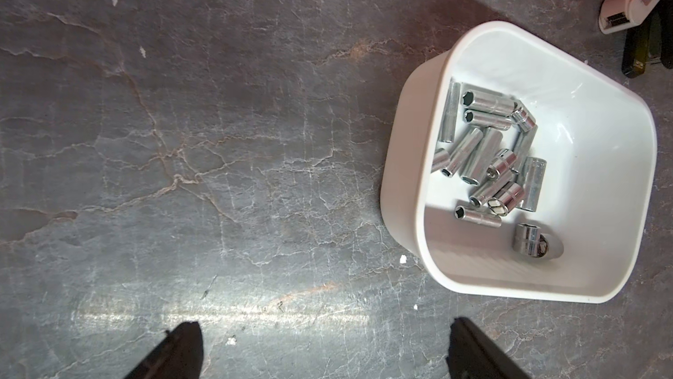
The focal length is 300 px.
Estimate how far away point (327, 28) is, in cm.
21.7
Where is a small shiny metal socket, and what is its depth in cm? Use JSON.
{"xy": [466, 214], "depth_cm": 26.3}
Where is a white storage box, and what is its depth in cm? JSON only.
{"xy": [594, 139], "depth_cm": 29.7}
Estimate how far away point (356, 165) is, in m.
0.232
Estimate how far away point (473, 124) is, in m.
0.264
